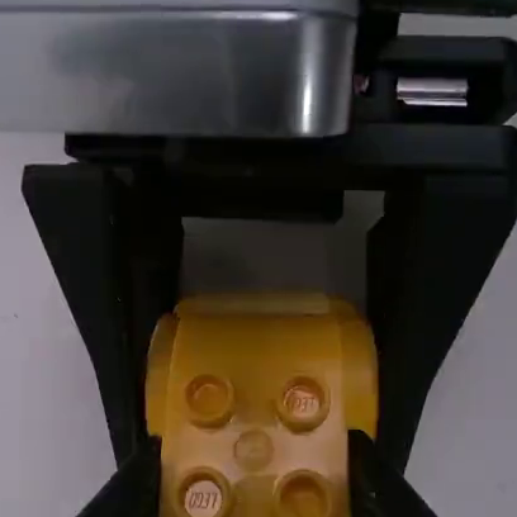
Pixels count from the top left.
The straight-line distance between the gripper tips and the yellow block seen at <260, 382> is 0.017 metres.
